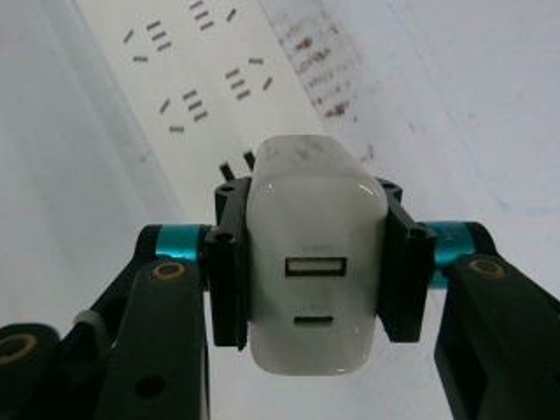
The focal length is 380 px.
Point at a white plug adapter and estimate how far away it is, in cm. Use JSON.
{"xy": [317, 207], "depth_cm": 8.6}
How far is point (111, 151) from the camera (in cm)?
22.4
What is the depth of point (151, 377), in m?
0.050
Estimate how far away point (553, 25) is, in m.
0.241
